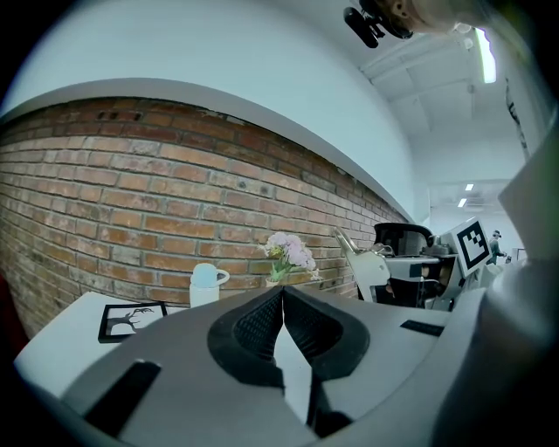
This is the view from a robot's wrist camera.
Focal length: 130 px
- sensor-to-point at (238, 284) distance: 442 millimeters.
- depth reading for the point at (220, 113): 381 millimeters.
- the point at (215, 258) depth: 404 millimeters.
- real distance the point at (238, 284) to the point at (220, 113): 638 millimeters.
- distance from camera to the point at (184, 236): 356 millimeters.
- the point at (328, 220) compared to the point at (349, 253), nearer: The point at (349, 253).
